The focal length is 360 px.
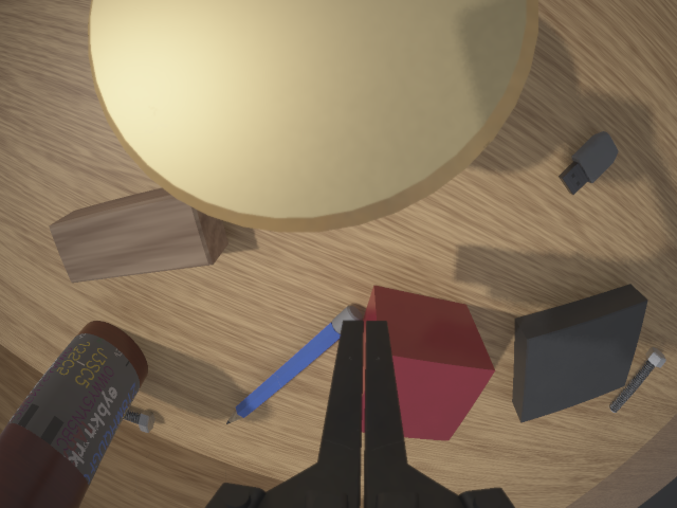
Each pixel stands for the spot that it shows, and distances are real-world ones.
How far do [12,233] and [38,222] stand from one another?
37mm

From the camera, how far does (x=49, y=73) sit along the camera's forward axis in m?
0.139

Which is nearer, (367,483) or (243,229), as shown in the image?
(367,483)

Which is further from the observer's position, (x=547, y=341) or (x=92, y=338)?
(x=92, y=338)

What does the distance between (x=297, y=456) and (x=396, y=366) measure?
175 millimetres

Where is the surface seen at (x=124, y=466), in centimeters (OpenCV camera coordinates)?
(-35.8, 34.2, 45.5)

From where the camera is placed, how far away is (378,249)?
176mm

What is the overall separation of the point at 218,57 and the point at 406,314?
0.470 ft

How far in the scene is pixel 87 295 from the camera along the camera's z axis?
0.200 metres

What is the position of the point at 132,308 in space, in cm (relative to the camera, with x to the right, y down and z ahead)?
(-12.9, 3.4, 20.1)

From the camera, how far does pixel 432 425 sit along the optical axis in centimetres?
15.8

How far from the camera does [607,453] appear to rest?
10.52 inches

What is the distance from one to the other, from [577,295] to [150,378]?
0.289m

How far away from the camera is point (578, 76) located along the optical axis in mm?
131

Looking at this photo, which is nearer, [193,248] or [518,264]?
[193,248]

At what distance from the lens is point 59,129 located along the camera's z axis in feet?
0.504

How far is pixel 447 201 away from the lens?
0.164m

